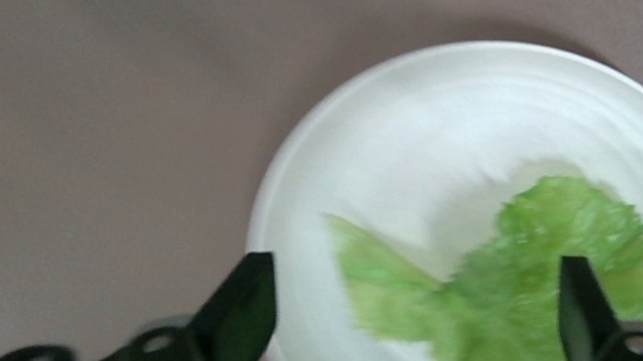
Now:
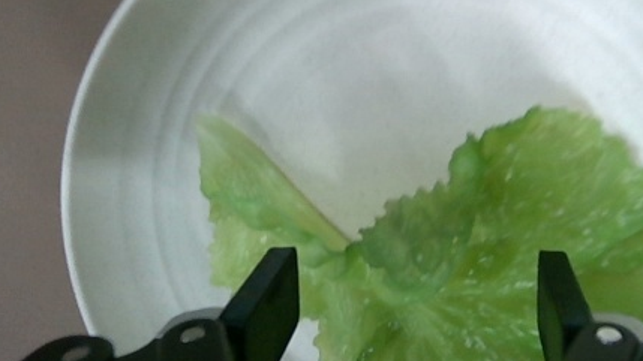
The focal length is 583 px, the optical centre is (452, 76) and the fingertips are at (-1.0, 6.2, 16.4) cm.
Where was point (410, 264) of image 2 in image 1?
[483, 291]
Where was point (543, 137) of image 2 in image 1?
[551, 194]
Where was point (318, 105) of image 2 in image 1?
[403, 198]
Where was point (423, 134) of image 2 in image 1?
[474, 204]
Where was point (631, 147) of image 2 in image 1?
[610, 187]
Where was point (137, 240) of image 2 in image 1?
[292, 308]
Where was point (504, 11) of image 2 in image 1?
[511, 118]
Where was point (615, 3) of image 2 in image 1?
[580, 101]
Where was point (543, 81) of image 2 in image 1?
[545, 157]
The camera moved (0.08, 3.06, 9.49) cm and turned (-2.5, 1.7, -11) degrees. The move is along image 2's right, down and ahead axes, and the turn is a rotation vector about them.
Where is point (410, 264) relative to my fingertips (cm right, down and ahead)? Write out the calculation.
In image 1: (483, 291)
Lens distortion: small
Without the rotation = (483, 291) rotated by (2.5, -1.7, 11) degrees = (427, 263)
Parallax in x = 427 - 410 = 17 px
Pixels from centre = 427 - 452 = -25 px
Depth = (focal length × move right - pixels from centre × move ahead) / parallax = (583 × 0.08 - (-25) × 9.49) / 17 = (46.64 - (-237.25)) / 17 = 283.89 / 17 = 16.7 cm
Right of the camera = (x - centre x) × depth / focal length = (410 - 452) × 16.7 / 583 = -1.2 cm
Down from the camera = (y - centre y) × depth / focal length = (264 - 76) × 16.7 / 583 = 5.4 cm
Offset = (right, down, depth) - fingertips = (-1.2, 5.4, 16.7) - (-1.0, 6.2, 16.4) = (-0.2, -0.8, 0.3) cm
Is that point where the fingertips would close? yes
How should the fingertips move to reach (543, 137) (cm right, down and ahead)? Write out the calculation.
In image 1: (551, 194)
Lens distortion: small
Without the rotation = (551, 194) rotated by (2.5, -1.7, 11) degrees = (511, 182)
Parallax in y = 182 - 137 = 45 px
Pixels from centre = 182 - 76 = 106 px
Depth = (focal length × move down - pixels from centre × move ahead) / parallax = (583 × 3.06 - 106 × 9.49) / 45 = (1783.98 - 1005.94) / 45 = 778.04 / 45 = 17.3 cm
Right of the camera = (x - centre x) × depth / focal length = (543 - 452) × 17.3 / 583 = 2.7 cm
Down from the camera = (y - centre y) × depth / focal length = (137 - 76) × 17.3 / 583 = 1.8 cm
Offset = (right, down, depth) - fingertips = (2.7, 1.8, 17.3) - (-1.0, 6.2, 16.4) = (3.7, -4.4, 0.9) cm
Is that point where the fingertips would close? no
